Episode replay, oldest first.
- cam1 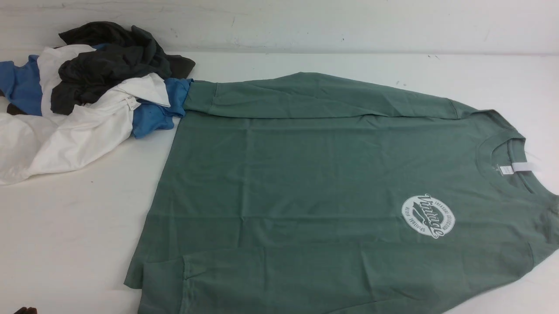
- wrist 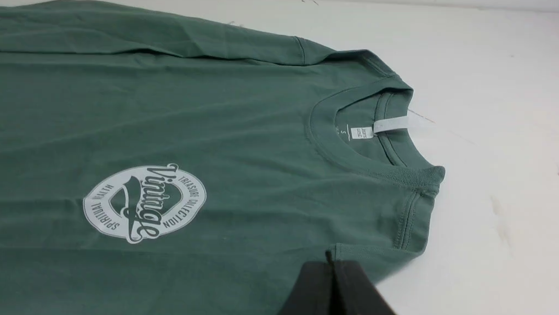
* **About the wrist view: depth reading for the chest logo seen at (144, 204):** 361 millimetres
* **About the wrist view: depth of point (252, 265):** 312 millimetres
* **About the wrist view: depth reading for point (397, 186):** 390 millimetres
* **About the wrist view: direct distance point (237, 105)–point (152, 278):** 220 millimetres
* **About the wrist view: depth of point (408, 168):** 408 millimetres
